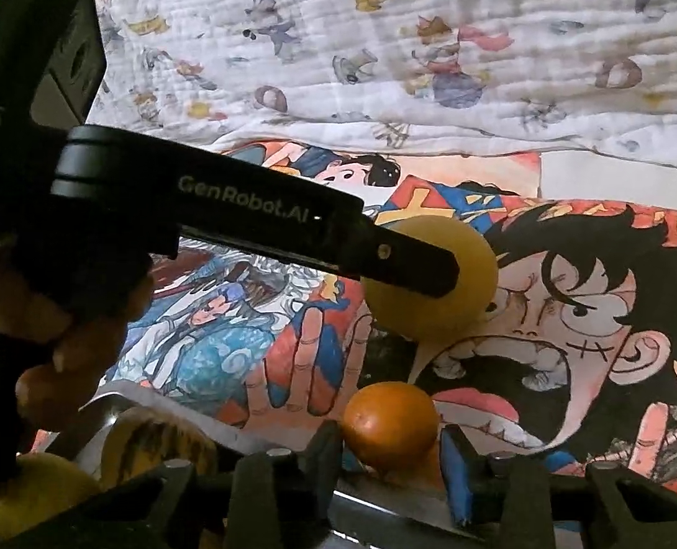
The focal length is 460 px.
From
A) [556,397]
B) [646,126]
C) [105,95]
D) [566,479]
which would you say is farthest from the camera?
[105,95]

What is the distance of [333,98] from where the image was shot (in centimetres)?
40.6

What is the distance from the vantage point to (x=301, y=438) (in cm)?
19.4

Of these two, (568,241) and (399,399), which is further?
(568,241)

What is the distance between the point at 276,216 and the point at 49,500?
15.3 cm

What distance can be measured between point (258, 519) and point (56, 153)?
0.354 feet

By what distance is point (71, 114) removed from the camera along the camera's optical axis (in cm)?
16.1

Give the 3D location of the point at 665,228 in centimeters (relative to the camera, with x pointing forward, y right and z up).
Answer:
(21.9, 18.6, 3.2)

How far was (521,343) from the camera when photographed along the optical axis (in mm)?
195

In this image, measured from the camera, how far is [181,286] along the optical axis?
1.083ft

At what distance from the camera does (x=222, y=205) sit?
0.374 ft

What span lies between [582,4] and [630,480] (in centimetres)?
31.2

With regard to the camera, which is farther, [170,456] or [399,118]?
[399,118]

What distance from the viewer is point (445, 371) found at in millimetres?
198

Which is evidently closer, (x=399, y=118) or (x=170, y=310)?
(x=170, y=310)

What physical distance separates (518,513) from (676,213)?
0.816ft

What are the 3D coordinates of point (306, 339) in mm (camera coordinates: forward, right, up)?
(244, -17, -34)

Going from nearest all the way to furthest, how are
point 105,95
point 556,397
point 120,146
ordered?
1. point 120,146
2. point 556,397
3. point 105,95

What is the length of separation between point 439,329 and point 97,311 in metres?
0.134

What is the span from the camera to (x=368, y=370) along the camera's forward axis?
0.214 m

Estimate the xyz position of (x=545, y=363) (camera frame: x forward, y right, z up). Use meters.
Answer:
(0.181, 0.088, -0.037)

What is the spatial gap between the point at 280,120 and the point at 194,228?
370mm

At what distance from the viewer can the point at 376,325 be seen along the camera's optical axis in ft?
0.777
